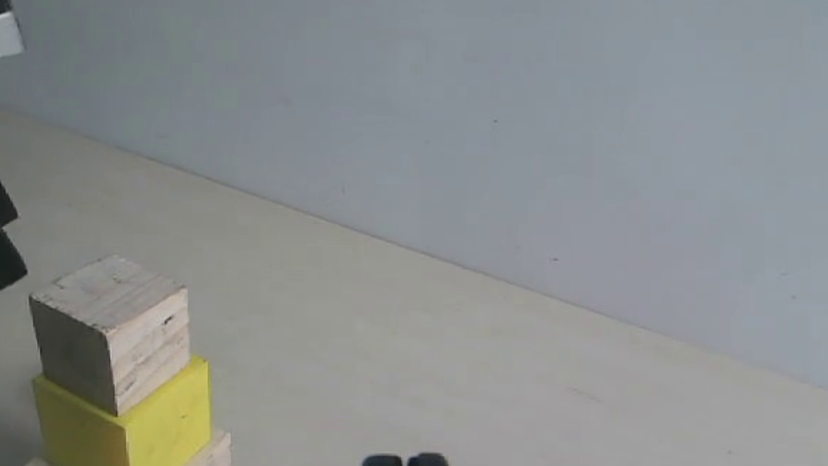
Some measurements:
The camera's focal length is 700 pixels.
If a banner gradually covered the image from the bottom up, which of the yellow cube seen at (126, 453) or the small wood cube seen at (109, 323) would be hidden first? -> The yellow cube.
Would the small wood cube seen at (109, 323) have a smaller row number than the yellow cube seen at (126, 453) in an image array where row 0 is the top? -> Yes.
